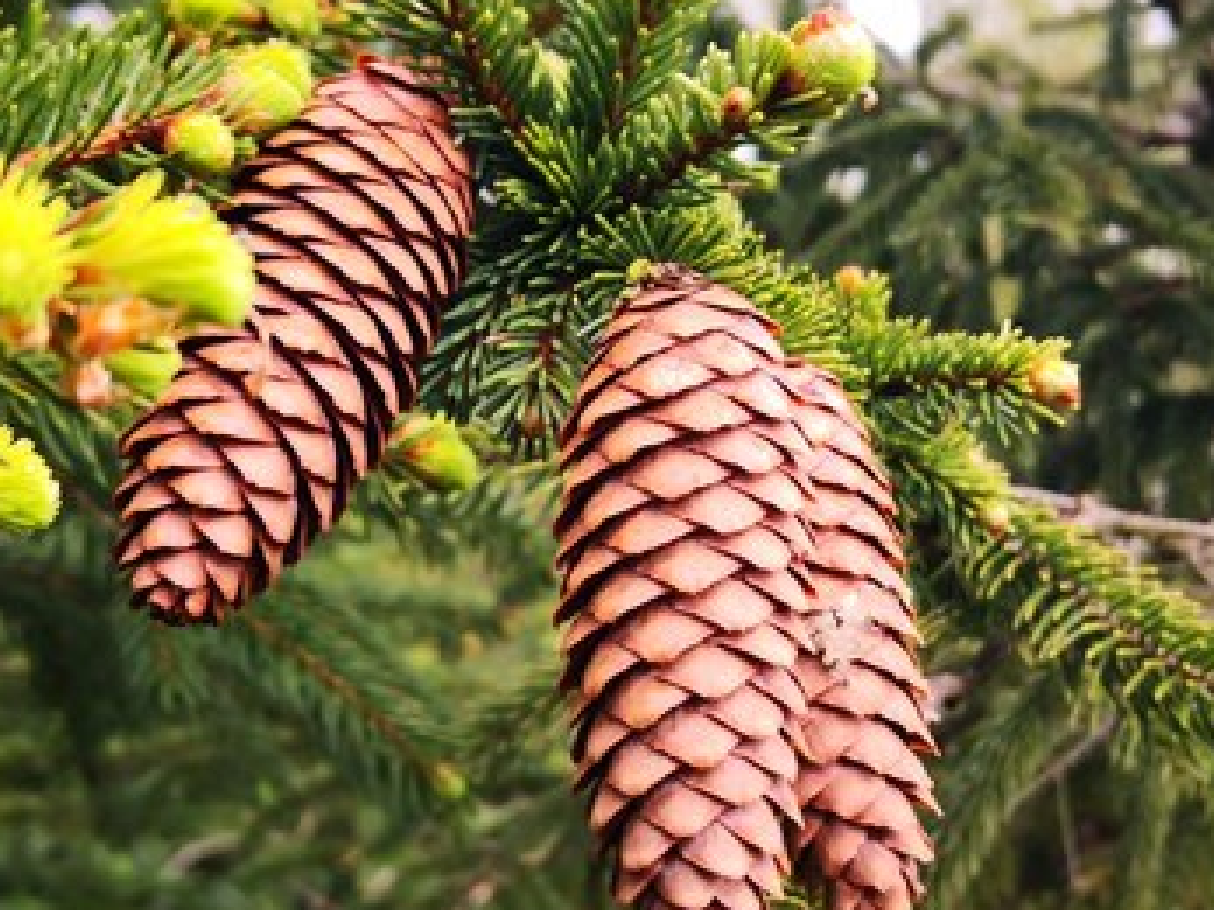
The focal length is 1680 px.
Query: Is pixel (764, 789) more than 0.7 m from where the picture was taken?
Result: nope
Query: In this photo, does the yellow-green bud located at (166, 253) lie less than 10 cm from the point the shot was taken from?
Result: nope
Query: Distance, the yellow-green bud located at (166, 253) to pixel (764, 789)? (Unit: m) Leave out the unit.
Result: 0.137
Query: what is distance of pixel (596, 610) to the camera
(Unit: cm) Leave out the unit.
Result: 31.4
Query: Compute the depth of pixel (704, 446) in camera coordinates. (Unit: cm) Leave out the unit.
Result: 31.8
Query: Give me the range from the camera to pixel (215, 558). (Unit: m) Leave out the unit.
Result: 0.307
